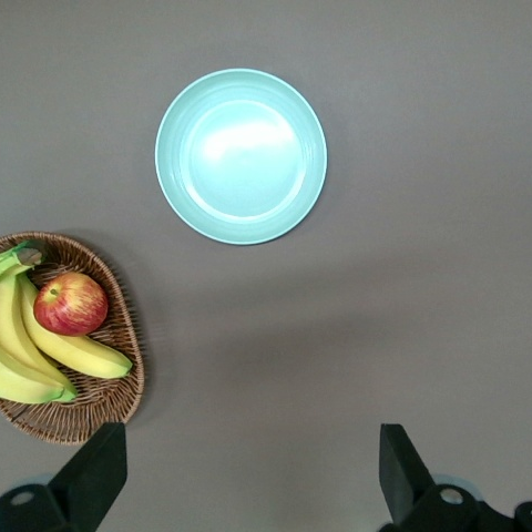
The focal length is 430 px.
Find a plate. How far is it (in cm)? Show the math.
Location: (242, 150)
Edge pixels: (241, 69), (241, 244)
Apparent span = 244 - 69 = 175 px
Real span ≈ 19.8 cm
Depth = focal length × real span / apparent span = 430 × 19.8 / 175 = 48.7 cm
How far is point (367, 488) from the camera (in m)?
0.60
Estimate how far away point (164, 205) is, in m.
0.53
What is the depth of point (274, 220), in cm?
51.8
